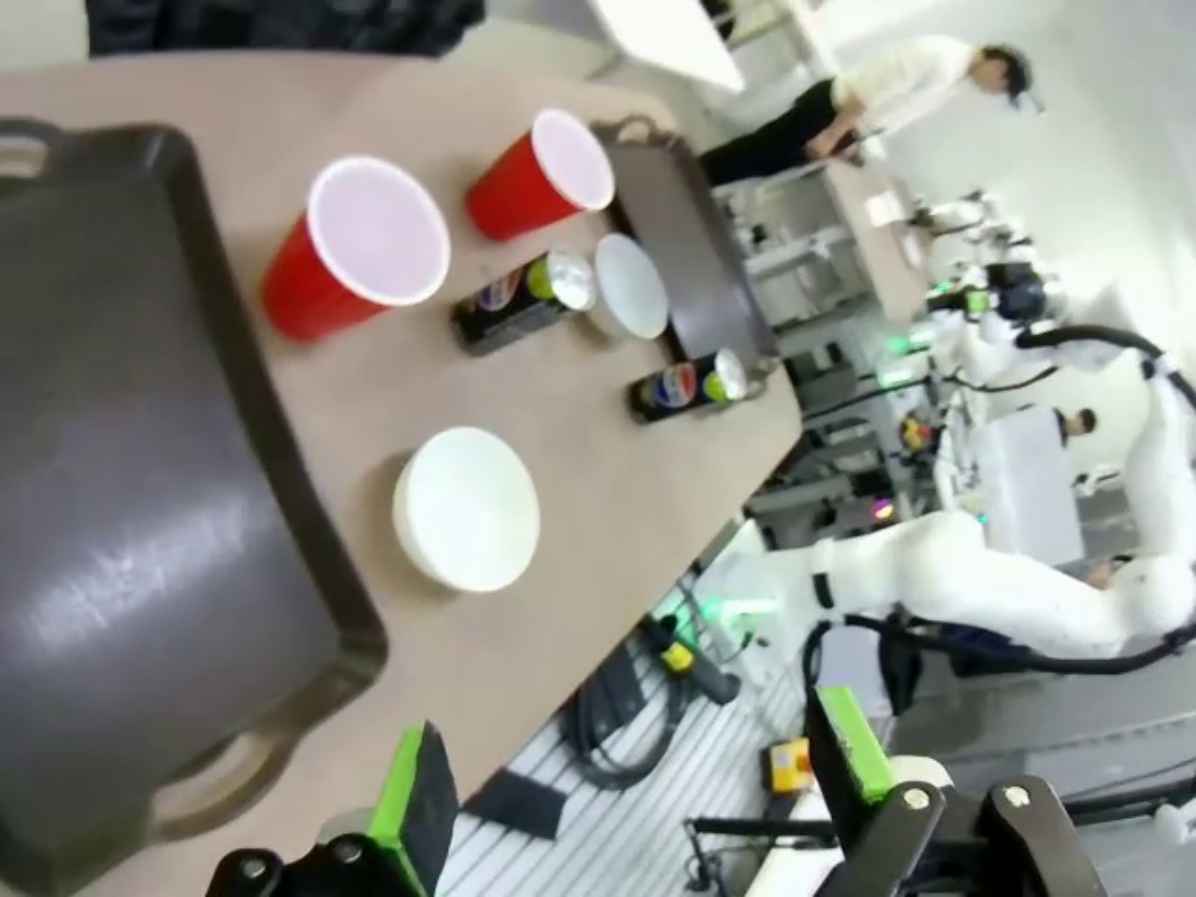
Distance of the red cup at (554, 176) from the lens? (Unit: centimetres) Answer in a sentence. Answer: The red cup at (554, 176) is at a depth of 51.4 cm.
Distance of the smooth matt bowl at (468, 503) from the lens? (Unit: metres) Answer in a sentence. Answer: In camera coordinates, the smooth matt bowl at (468, 503) has a depth of 0.452 m.
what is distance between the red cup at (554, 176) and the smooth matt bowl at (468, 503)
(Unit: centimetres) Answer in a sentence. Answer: Taking depth into account, the red cup at (554, 176) and the smooth matt bowl at (468, 503) are 27.0 cm apart.
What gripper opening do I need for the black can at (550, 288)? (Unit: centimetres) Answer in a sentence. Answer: A grasp on the black can at (550, 288) requires a jaw opening of about 4.6 cm.
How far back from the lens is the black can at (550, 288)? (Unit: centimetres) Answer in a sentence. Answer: In this image, the depth of the black can at (550, 288) is roughly 46.6 cm.
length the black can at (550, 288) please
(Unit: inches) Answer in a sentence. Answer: The object referred to as the black can at (550, 288) is roughly 4.7 in long.
